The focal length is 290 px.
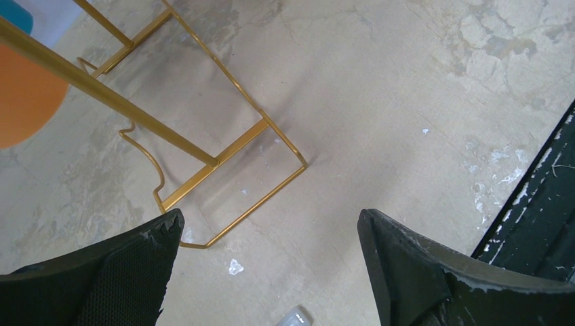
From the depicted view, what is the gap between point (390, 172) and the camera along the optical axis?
0.305m

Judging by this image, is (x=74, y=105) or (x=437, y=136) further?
(x=74, y=105)

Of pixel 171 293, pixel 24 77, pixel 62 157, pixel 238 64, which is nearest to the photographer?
pixel 24 77

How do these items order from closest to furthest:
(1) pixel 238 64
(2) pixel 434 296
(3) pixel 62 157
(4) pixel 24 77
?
(2) pixel 434 296
(4) pixel 24 77
(1) pixel 238 64
(3) pixel 62 157

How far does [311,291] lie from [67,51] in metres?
0.562

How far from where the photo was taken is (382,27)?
35.4 cm

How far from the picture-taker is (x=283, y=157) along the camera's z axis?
0.341 meters

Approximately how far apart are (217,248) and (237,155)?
0.366ft

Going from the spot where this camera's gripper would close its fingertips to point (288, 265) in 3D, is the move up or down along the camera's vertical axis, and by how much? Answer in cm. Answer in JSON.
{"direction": "down", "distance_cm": 8.0}

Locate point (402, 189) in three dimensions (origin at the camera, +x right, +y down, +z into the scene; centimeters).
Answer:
(11.3, 2.4, 29.8)

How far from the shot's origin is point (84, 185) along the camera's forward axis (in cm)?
40.8

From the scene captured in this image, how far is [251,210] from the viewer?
331 millimetres

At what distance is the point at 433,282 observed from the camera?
0.083 m

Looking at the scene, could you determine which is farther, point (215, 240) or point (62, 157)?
point (62, 157)

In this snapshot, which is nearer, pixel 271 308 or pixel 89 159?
pixel 271 308

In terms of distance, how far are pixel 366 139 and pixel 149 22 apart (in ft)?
1.306

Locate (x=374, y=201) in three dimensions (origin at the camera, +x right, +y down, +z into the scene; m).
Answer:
(0.086, 0.037, 0.302)

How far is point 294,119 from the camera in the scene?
0.351m

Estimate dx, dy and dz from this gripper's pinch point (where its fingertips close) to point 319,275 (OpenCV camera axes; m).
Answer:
(0.035, 0.086, 0.148)

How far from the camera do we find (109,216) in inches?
15.03

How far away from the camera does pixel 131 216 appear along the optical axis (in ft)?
1.223

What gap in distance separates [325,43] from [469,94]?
178mm

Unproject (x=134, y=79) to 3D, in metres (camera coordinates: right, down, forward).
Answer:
(-0.238, -0.130, 0.438)

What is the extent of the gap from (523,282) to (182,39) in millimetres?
482

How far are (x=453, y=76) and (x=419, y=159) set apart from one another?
0.102m

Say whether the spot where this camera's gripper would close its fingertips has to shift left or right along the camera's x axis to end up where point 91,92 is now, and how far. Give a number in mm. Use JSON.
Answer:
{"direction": "left", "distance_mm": 109}

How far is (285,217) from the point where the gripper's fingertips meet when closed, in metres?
0.175
